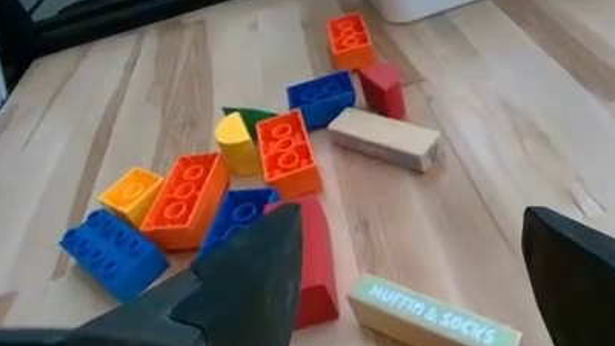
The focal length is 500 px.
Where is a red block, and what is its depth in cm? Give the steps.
Location: (320, 299)
Endpoints: (308, 195), (317, 323)
Span in pixels = √((317 - 308)² + (323 - 195)²) = 128 px
Physical span ≈ 6.4 cm
Depth = focal length · physical span / span in pixels = 500 · 6.4 / 128 = 25.0 cm
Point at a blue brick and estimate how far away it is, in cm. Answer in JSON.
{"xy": [119, 257], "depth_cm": 27.4}
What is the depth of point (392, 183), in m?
0.304
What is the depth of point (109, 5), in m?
0.616
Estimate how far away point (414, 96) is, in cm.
36.8
